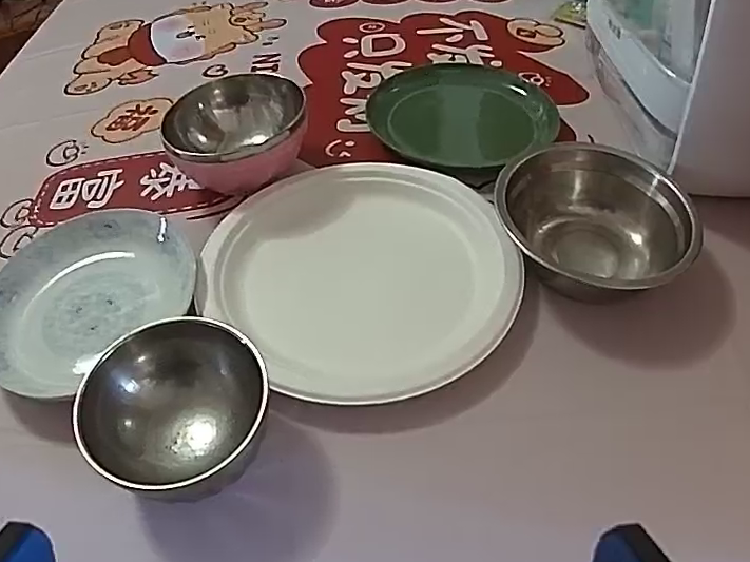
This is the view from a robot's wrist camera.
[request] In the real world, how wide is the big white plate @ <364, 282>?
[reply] Approx. 22.0 centimetres
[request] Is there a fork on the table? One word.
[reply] No
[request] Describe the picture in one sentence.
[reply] Several plates and metal bowls sit on a pale pink table covering with red and orange cartoon designs and Chinese characters, beside a white object at the upper right.
